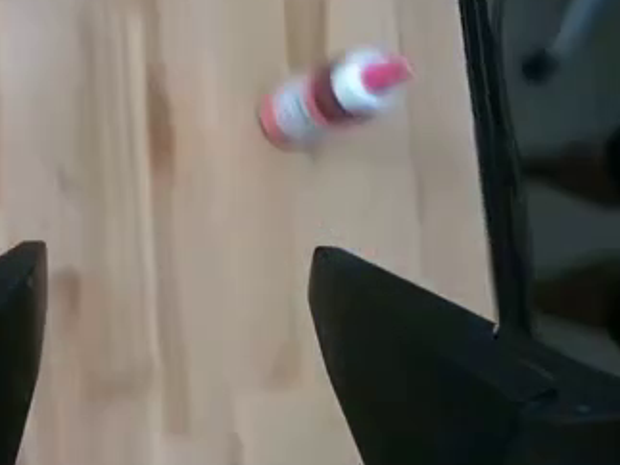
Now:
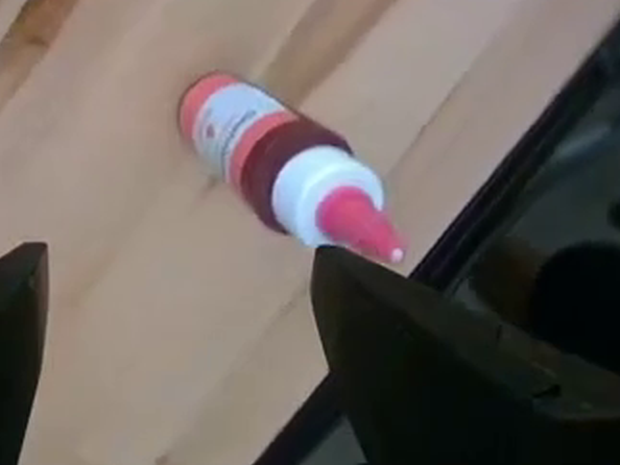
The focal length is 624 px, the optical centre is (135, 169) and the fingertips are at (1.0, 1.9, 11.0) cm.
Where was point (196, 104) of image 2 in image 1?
[270, 116]
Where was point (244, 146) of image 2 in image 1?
[310, 103]
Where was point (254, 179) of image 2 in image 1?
[327, 109]
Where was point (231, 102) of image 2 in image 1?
[286, 95]
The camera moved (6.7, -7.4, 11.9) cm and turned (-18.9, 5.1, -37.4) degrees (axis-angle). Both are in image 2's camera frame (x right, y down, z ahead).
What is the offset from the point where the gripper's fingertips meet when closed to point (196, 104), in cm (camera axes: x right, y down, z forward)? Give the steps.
Match in image 1: (270, 116)
Lens distortion: small
Without the rotation = (270, 116) rotated by (18.9, -5.1, 37.4) degrees = (294, -4)
Disparity in y = -4 - 104 = -108 px
Pixels from centre = -4 - 169 = -173 px
Depth = (focal length * move down - pixels from centre * move ahead) / disparity = (624 * (-7.4) - (-173) * 11.9) / (-108) = (-4617.6 - (-2058.7)) / (-108) = -2558.9 / (-108) = 23.7 cm
Right of the camera = (x - centre x) * depth / focal length = (196 - 135) * 23.7 / 624 = 2.3 cm
Down from the camera = (y - centre y) * depth / focal length = (104 - 169) * 23.7 / 624 = -2.5 cm
Offset = (right, down, depth) - fingertips = (2.3, -2.5, 23.7) - (1.0, 1.9, 11.0) = (1.3, -4.4, 12.7) cm
If I closed now, would that point be between the fingertips? no
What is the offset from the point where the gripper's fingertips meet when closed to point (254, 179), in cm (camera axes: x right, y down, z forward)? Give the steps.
Match in image 1: (327, 109)
Lens distortion: small
Without the rotation = (327, 109) rotated by (18.9, -5.1, 37.4) degrees = (343, 27)
Disparity in y = 27 - 179 = -152 px
Pixels from centre = 27 - 169 = -142 px
Depth = (focal length * move down - pixels from centre * move ahead) / disparity = (624 * (-7.4) - (-142) * 11.9) / (-152) = (-4617.6 - (-1689.8)) / (-152) = -2927.8 / (-152) = 19.3 cm
Right of the camera = (x - centre x) * depth / focal length = (254 - 135) * 19.3 / 624 = 3.7 cm
Down from the camera = (y - centre y) * depth / focal length = (179 - 169) * 19.3 / 624 = 0.3 cm
Offset = (right, down, depth) - fingertips = (3.7, 0.3, 19.3) - (1.0, 1.9, 11.0) = (2.7, -1.6, 8.3) cm
If I closed now, would that point be between the fingertips? no
